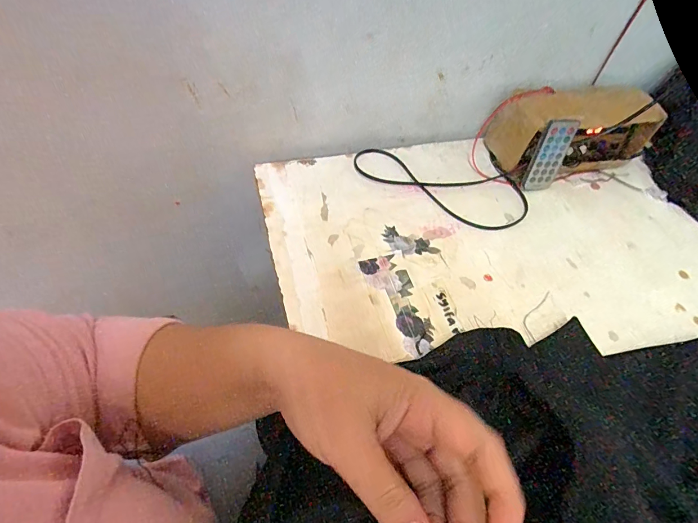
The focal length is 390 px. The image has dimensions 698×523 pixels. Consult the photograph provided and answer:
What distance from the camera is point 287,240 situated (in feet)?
1.368

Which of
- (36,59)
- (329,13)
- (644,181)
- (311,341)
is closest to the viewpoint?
(311,341)

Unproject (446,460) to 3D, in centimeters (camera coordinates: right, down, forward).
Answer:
(4.8, 9.9, 19.5)

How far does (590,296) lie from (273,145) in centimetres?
39.7

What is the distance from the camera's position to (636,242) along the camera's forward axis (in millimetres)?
453

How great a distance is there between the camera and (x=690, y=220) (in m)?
0.473

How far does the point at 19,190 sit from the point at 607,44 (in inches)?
27.76

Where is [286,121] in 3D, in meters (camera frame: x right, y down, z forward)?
(-0.075, -0.168, 0.471)

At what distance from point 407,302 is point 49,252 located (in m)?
0.450

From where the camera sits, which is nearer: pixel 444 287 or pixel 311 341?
pixel 311 341

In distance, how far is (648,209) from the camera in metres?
0.480

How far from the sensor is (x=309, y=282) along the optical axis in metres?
0.389

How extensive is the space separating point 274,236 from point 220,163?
15.1 cm

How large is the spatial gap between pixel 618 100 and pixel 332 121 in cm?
35.7

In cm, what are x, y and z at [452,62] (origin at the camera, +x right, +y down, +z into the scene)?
(12.0, -23.2, 45.7)

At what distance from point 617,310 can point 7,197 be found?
653mm

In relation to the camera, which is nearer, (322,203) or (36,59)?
(36,59)

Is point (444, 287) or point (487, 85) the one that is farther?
point (487, 85)

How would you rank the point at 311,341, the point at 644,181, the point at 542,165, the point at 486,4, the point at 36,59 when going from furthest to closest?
the point at 644,181 > the point at 542,165 > the point at 486,4 > the point at 36,59 > the point at 311,341

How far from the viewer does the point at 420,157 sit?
1.672 feet

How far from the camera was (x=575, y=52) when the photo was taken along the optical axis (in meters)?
0.484

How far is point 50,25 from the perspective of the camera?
0.285m

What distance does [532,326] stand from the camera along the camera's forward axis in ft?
1.226
